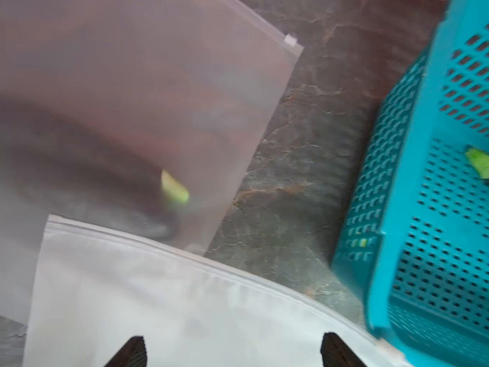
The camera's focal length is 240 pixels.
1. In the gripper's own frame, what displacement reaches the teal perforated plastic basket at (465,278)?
25.8 cm right, 9.8 cm down, 14.4 cm forward
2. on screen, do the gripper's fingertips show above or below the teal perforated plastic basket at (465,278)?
below
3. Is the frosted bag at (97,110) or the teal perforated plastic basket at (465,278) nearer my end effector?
the frosted bag
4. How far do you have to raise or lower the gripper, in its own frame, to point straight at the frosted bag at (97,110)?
6.4 cm up
